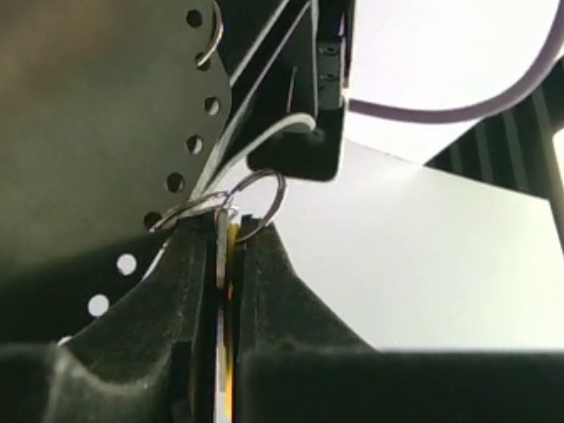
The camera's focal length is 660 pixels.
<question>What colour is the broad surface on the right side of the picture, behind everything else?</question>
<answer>The broad surface on the right is white.</answer>
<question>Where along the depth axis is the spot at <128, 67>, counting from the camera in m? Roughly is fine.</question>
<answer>0.14</answer>
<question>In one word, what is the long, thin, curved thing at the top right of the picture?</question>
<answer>Cable</answer>
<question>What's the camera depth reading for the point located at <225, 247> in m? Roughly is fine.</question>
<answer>0.12</answer>
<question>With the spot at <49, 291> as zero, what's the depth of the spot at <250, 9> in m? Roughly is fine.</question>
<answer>0.02</answer>
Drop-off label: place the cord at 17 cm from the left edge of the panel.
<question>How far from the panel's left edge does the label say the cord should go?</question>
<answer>17 cm</answer>
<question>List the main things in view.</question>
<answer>dark gripper fingers, a panel with holes, thin cords, a black bracket, a cable, a white surface</answer>
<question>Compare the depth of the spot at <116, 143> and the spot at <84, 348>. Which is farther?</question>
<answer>spot at <116, 143></answer>
